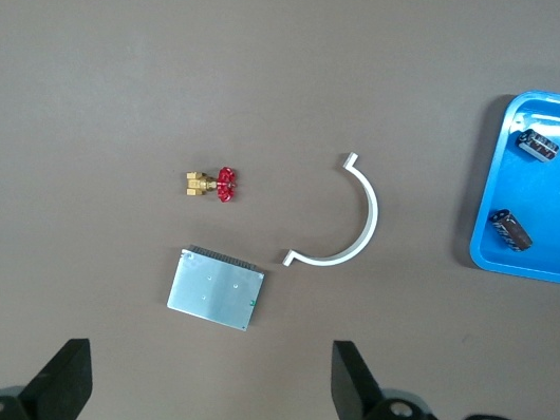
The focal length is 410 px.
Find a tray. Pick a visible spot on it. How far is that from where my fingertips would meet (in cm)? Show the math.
Where the fingertips would meet: at (211, 362), depth ≈ 16.4 cm
Tray: at (533, 188), depth ≈ 60.8 cm
Forward = object depth - fingertip depth = 60.8 - 16.4 = 44.4 cm
Right of the fingertips ≈ 45.4 cm
Down from the fingertips ≈ -9.2 cm
Distance = sqrt(forward^2 + right^2 + down^2) = sqrt(44.4^2 + 45.4^2 + (-9.2)^2) = 64.2 cm
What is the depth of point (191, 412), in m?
0.703
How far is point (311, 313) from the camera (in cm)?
66.3
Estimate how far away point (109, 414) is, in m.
0.715
